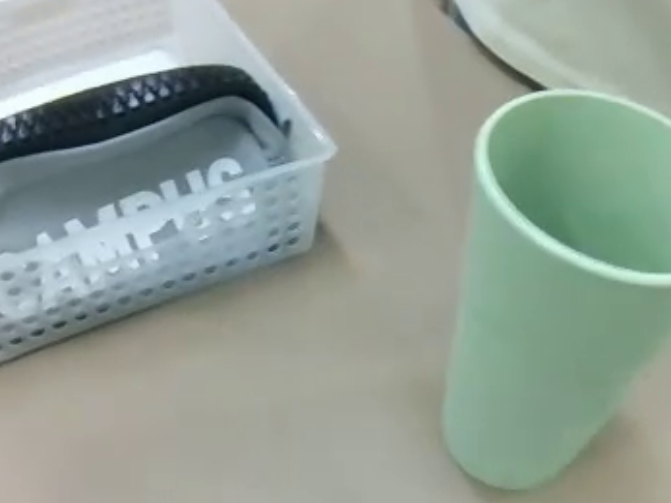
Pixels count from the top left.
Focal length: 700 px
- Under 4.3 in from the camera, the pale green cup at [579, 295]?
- No.
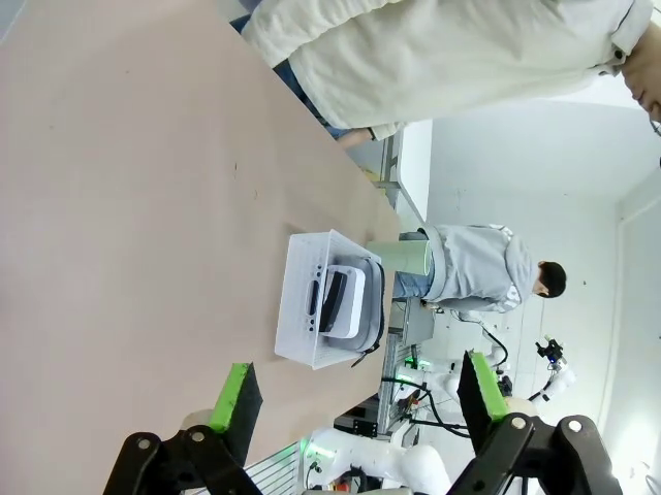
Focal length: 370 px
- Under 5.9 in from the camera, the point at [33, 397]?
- No.
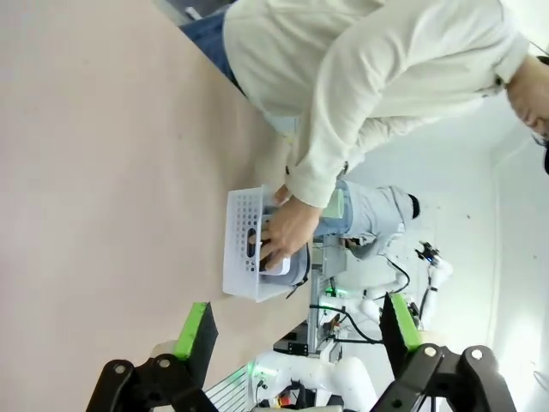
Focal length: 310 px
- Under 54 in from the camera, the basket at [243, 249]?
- Yes.
